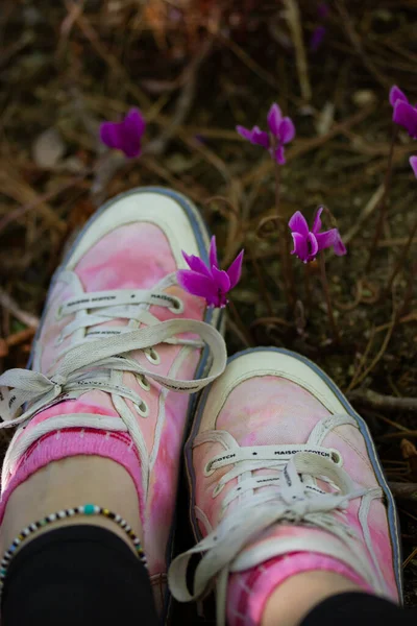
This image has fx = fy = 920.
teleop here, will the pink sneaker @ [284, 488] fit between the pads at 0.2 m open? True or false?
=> True
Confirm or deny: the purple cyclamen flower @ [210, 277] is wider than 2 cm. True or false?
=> True
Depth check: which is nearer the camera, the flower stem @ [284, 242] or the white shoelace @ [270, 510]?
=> white shoelace
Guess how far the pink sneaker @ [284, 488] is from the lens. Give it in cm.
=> 42.7
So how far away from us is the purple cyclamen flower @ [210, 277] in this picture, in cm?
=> 46.0
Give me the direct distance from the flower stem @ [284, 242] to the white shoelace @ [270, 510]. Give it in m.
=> 0.168
